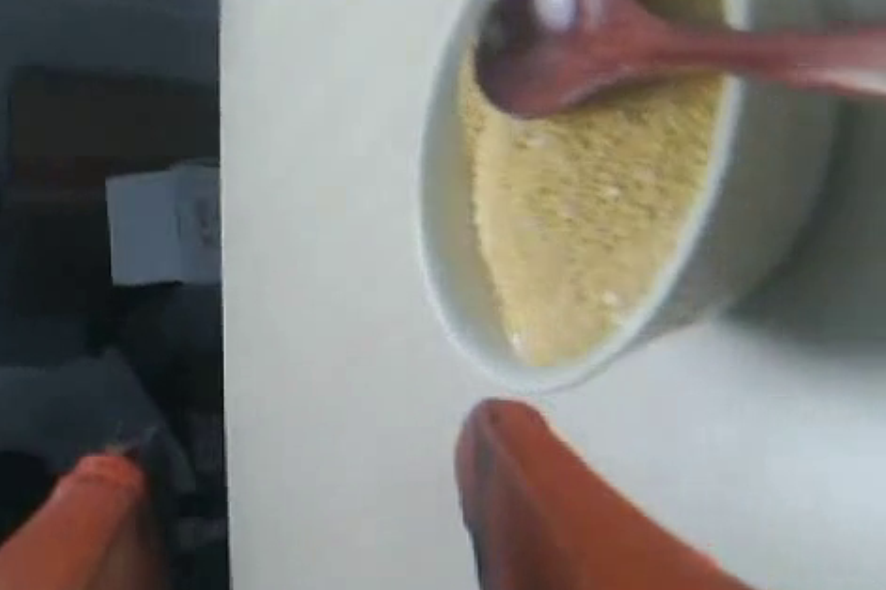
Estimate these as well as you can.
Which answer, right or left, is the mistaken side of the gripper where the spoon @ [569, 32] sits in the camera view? Left.
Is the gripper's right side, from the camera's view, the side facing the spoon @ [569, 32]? Yes.
